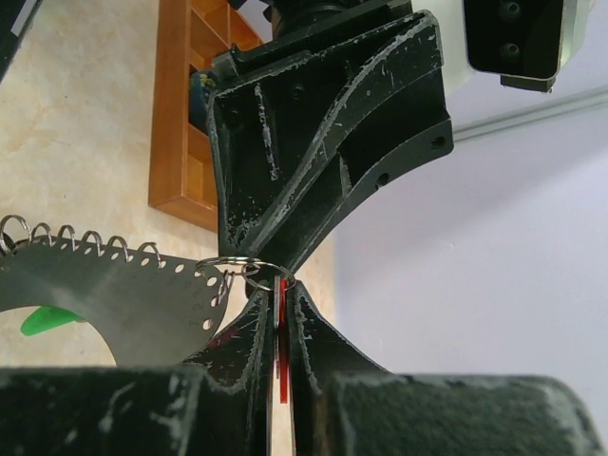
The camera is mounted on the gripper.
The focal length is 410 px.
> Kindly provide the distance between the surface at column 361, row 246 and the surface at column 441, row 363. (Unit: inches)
11.9 inches
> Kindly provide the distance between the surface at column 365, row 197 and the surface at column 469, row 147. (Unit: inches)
33.1 inches
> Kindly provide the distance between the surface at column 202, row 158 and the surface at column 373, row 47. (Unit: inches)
15.3 inches
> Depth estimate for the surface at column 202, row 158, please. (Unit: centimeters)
52.5 centimeters
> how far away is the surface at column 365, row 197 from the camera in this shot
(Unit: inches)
7.5 inches
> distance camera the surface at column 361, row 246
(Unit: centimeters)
94.8 centimeters
